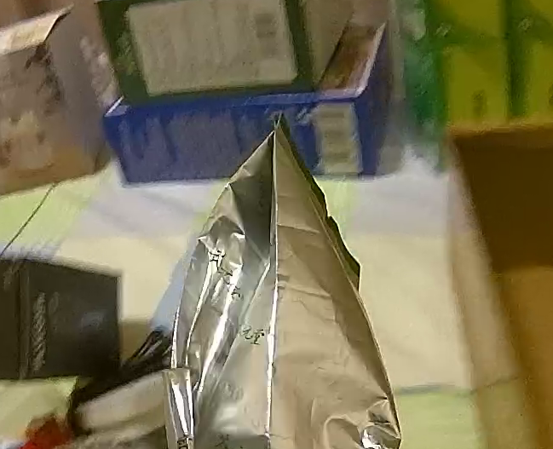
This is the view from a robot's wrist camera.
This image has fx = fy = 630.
range offset point (386,251) behind point (531,354) - 0.123 metres
range offset point (378,8) behind point (280,435) - 1.377 metres
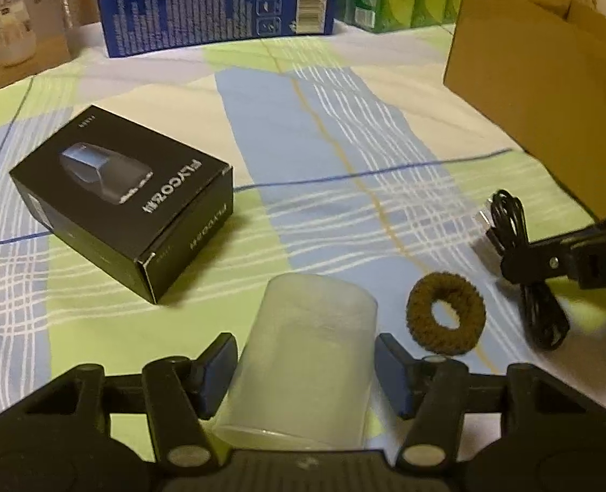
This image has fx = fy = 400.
range offset point (445,187) behind point (189,249) - 0.068 metres
range offset point (91,83) behind point (113,357) - 0.177 metres
